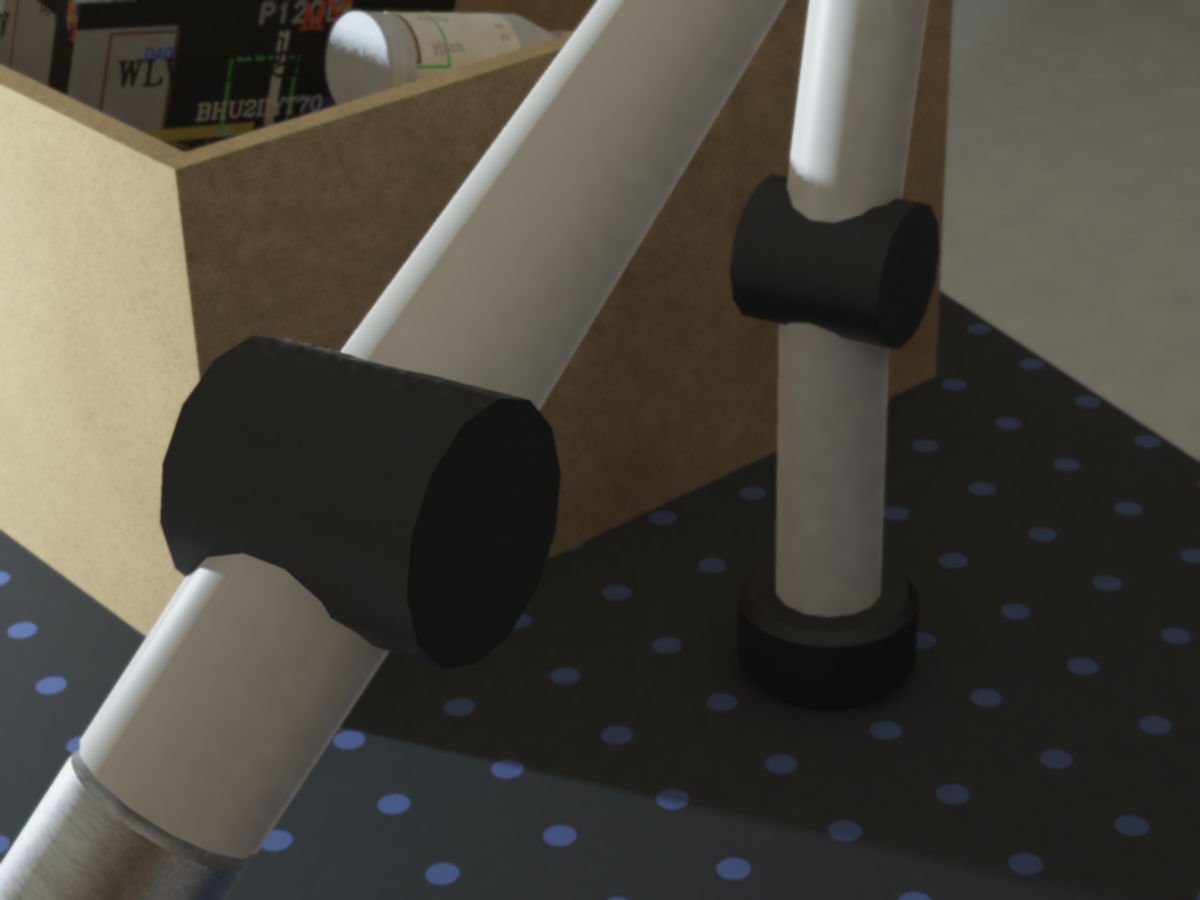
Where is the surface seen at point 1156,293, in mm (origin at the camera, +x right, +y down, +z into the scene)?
(695, -195, 2994)

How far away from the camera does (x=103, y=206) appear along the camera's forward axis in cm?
86.6

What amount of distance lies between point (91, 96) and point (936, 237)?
0.423m

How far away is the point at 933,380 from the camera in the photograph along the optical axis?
3.759 ft

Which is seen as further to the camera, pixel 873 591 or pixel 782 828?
pixel 873 591

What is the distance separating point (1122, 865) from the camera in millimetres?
822

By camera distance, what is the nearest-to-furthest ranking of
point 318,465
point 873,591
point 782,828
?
1. point 318,465
2. point 782,828
3. point 873,591

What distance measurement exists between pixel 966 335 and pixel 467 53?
30.6 cm

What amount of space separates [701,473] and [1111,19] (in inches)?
120.24

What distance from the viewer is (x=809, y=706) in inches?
35.67

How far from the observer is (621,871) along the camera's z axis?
2.711 ft

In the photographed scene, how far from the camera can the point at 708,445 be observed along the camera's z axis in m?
1.055

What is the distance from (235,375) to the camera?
455mm

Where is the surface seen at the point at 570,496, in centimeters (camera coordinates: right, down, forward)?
(-1.2, 2.0, 100.6)

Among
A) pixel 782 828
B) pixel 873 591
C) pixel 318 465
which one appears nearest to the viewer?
pixel 318 465

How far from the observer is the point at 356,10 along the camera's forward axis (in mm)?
1151

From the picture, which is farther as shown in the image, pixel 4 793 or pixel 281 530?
pixel 4 793

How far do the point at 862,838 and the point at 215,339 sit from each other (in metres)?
0.288

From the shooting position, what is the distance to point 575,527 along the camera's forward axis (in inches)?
39.97

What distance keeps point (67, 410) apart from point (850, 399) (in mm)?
314

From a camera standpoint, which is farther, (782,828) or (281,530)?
(782,828)

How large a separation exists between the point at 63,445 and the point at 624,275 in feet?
0.777

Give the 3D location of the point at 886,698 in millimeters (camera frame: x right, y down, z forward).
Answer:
(109, 95, 914)
